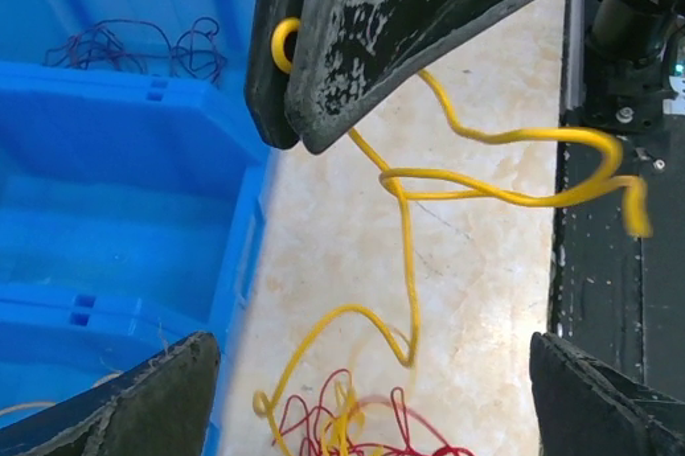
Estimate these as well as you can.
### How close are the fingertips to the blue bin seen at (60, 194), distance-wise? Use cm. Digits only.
41.2

